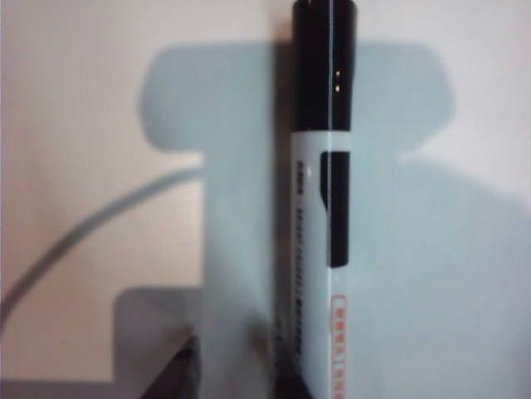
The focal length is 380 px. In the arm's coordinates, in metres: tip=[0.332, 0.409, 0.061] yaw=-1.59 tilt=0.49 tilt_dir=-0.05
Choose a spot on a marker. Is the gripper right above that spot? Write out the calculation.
Marker: pixel (323, 22)
Going straight down, the gripper lands at: (238, 328)
Offset right in the image ≈ 0.020 m
Offset up in the image ≈ 0.077 m
Image right, in the arm's axes = (cos(yaw), sin(yaw)) = (cos(-1.59), sin(-1.59)) = (-0.019, -1.000)
Image up, in the arm's axes = (-sin(yaw), cos(yaw)) = (1.000, -0.019)
Move = offset right × image right + offset up × image up = 0.020 × (-0.019, -1.000) + 0.077 × (1.000, -0.019) = (0.077, -0.021) m
New position = tip + move = (0.332, 0.409) + (0.077, -0.021) = (0.409, 0.388) m
Length of the move = √(0.077² + (-0.021)²) = 0.080 m
Lined up (within 0.02 m)? 0.080 ≥ 0.02, so no
